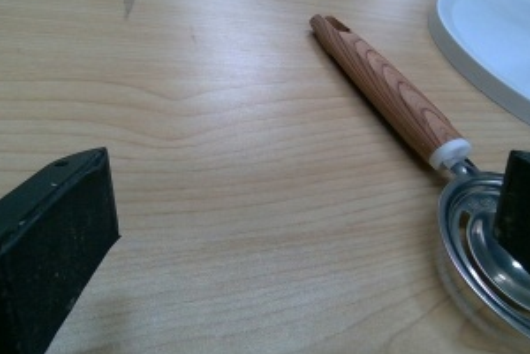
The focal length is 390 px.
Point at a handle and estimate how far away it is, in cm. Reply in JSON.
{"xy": [414, 115], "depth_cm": 17.4}
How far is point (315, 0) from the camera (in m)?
0.269
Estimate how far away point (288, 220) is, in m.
0.141
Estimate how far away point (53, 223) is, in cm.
6.4
